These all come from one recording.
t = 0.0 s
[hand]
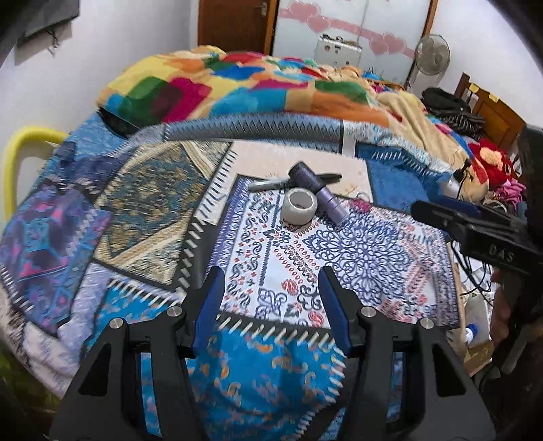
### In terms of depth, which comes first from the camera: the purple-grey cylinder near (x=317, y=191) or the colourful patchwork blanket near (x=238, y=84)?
The purple-grey cylinder.

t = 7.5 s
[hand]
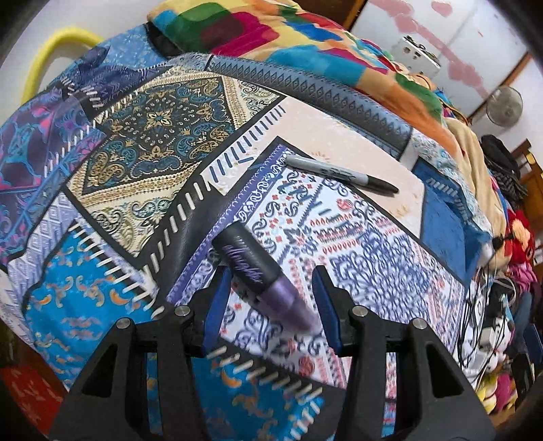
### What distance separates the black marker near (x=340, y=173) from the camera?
18.0cm.

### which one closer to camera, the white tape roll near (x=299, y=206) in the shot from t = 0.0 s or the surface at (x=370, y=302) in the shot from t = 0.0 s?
The surface at (x=370, y=302) in the shot from t = 0.0 s.

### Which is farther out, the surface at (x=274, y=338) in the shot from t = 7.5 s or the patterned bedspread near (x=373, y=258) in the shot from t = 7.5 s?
The patterned bedspread near (x=373, y=258) in the shot from t = 7.5 s.

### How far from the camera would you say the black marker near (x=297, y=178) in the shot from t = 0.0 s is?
23.8cm.

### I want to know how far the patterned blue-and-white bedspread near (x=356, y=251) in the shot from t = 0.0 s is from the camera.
21.4cm.

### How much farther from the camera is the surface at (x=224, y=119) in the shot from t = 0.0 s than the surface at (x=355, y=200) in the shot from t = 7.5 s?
20.6cm.

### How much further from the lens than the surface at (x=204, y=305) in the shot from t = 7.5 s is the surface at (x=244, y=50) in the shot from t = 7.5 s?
22.7cm.

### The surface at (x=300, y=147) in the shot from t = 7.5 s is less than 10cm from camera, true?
Nope.

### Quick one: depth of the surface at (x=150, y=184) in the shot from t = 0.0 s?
24.8cm.

